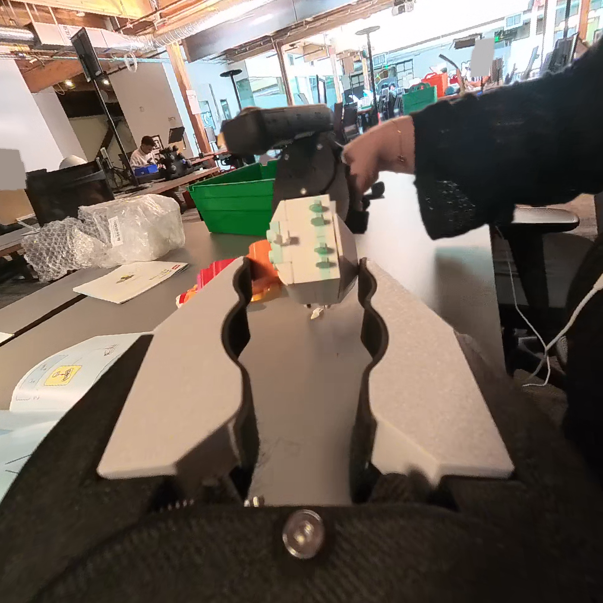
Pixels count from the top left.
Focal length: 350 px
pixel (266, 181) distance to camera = 0.546 meters
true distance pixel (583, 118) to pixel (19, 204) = 2.965 meters
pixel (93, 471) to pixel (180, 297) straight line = 0.410 meters
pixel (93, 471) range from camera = 0.063 meters
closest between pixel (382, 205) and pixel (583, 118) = pixel (583, 118)
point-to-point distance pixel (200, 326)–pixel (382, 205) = 0.613 meters
